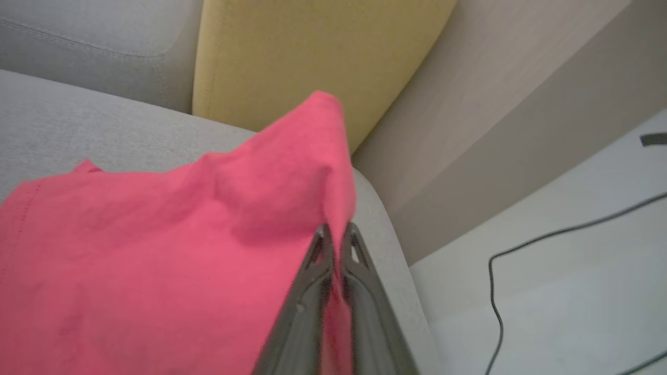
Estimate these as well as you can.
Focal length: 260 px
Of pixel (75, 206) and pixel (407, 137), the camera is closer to pixel (75, 206).
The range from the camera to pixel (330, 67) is 366 millimeters.
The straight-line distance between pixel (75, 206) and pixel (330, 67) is 318 millimeters.
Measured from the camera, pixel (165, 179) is 207 millimeters away.
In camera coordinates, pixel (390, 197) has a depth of 443 millimeters.
